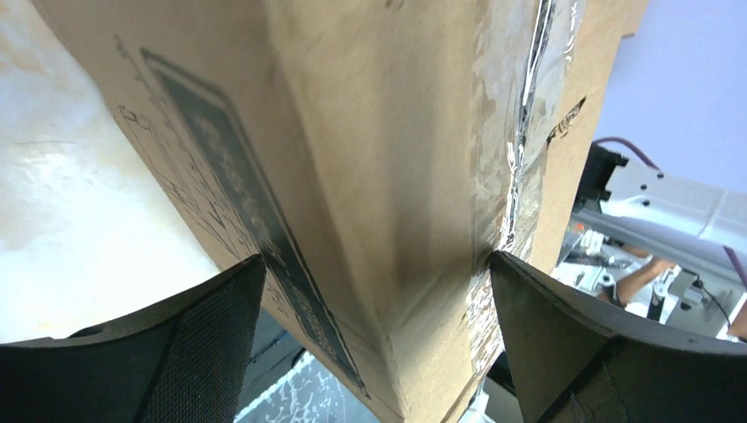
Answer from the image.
Q1. teleop check: sideways distance from claw to the smaller brown cardboard express box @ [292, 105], in millimeters?
A1. left 15 mm

Q2. Estimate depth: the smaller brown cardboard express box. Use millimeters.
A2. 64 mm

